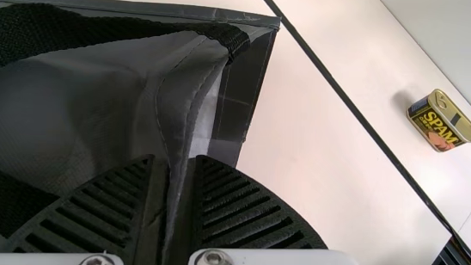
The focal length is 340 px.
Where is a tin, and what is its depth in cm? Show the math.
Location: (439, 120)
Edge pixels: (425, 138), (459, 108)
Apparent size = √((459 − 425)² + (138 − 108)²) = 45 px
Real size ≈ 7.4 cm
Distance from the camera = focal length × real size ÷ apparent size = 340 × 7.4 ÷ 45 = 55.9 cm
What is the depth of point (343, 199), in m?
0.457
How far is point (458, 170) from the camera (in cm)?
56.8
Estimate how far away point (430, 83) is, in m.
0.651
